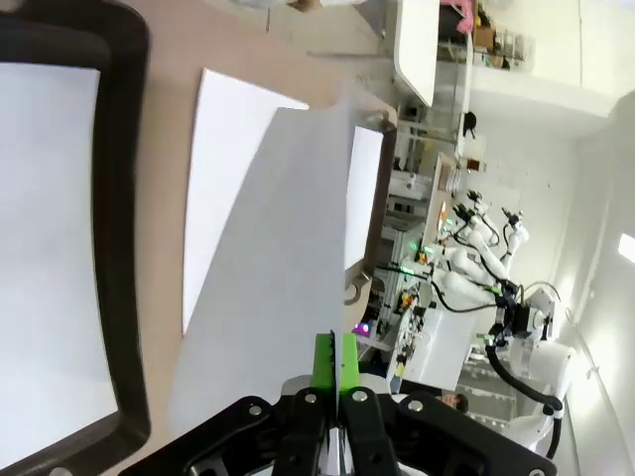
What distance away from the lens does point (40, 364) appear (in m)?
0.21

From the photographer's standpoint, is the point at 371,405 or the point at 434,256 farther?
the point at 434,256

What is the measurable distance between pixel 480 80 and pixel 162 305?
167.62 inches

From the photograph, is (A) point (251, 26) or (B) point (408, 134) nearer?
(A) point (251, 26)

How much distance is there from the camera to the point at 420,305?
268.9 centimetres

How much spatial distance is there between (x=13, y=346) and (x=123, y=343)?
102mm

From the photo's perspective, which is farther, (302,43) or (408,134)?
(408,134)

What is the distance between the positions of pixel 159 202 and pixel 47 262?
0.386ft

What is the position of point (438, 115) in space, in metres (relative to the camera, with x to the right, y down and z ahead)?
(1.503, -1.535, 4.042)

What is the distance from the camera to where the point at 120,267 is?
254 mm

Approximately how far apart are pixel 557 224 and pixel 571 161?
0.95m

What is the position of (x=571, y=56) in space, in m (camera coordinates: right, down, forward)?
(3.539, -2.558, 3.574)

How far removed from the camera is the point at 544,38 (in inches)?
145.27

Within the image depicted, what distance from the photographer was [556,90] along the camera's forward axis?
10.238 feet

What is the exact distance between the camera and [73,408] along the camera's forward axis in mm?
238

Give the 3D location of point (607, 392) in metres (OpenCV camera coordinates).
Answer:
(2.423, 1.256, 2.055)

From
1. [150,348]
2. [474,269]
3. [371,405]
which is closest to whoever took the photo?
[371,405]

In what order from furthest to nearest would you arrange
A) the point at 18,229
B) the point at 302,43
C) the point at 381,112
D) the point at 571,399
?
1. the point at 571,399
2. the point at 302,43
3. the point at 381,112
4. the point at 18,229

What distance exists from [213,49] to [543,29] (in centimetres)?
545.8

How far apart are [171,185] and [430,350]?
7.890 feet

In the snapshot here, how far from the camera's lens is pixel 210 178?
351 millimetres

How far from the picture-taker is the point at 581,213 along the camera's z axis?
3719mm

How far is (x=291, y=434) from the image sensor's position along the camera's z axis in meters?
0.08
